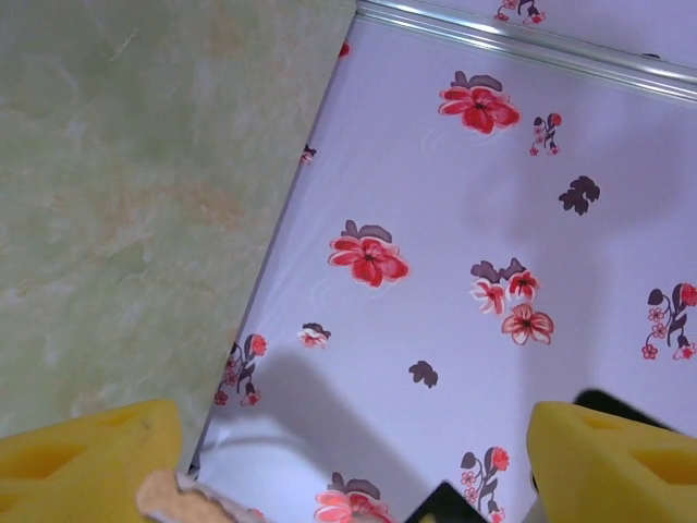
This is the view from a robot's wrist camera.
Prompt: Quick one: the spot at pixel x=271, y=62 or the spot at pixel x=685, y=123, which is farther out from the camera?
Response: The spot at pixel x=685, y=123.

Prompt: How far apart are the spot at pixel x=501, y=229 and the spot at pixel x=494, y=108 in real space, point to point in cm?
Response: Around 18.0 centimetres.

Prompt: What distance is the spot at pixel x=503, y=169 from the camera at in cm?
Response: Around 62.0 centimetres.

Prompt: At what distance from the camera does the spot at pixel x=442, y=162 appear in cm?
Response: Around 62.9 centimetres.

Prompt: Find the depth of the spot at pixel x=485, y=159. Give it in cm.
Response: Around 62.4 centimetres.

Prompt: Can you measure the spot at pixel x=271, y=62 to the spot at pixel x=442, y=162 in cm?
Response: Around 30.5 centimetres.

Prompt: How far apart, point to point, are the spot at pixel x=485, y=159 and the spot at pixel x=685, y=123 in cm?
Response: Around 28.2 centimetres.

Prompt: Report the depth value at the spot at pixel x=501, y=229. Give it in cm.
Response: Around 61.4 centimetres.

